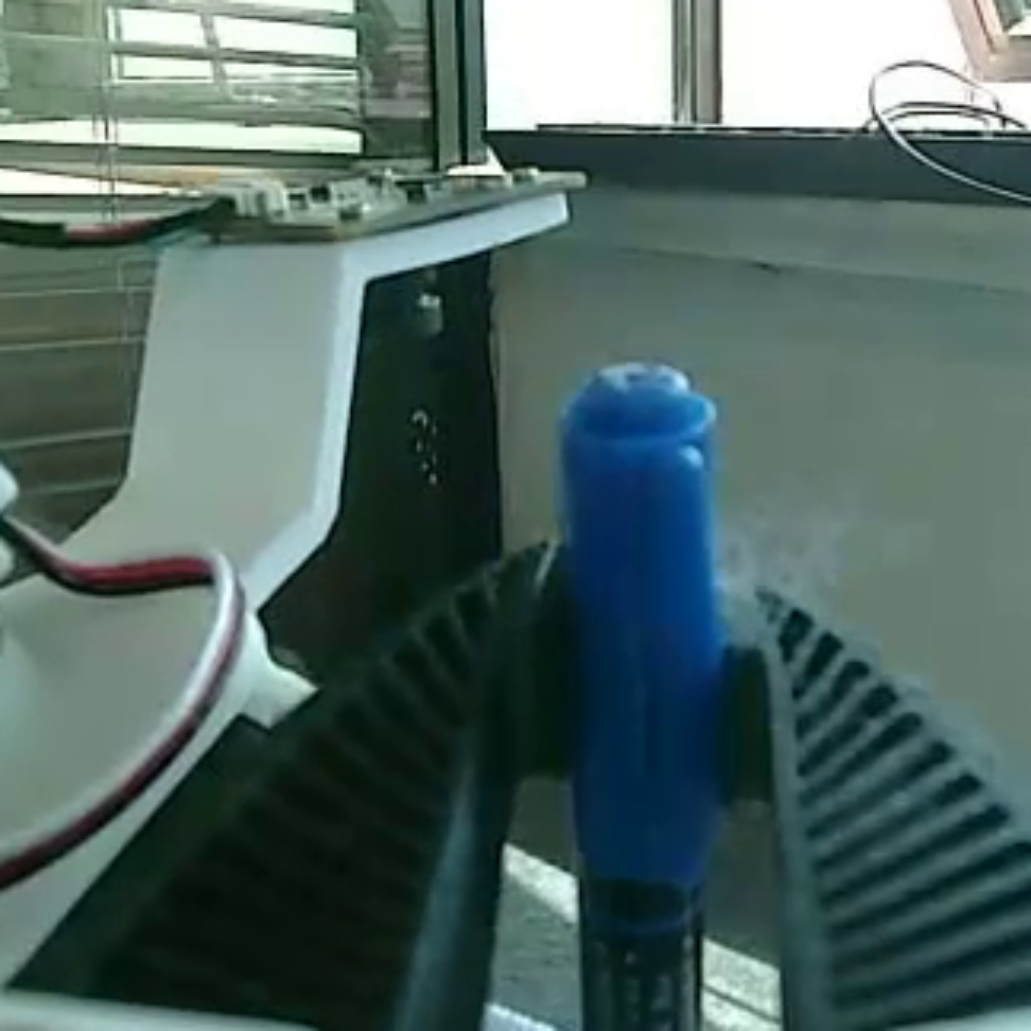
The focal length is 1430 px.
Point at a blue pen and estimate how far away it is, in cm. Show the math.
Position in the image: (647, 682)
Opposite edges: (577, 726), (717, 721)
Size in the image = √((717 - 577)² + (726 - 721)²) = 140 px
True size ≈ 1.2 cm
Distance from the camera = focal length × true size / size in the image = 1430 × 1.2 / 140 = 12.3 cm
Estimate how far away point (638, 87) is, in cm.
93.1
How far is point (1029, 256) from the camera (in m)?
0.505
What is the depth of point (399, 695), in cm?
10.6
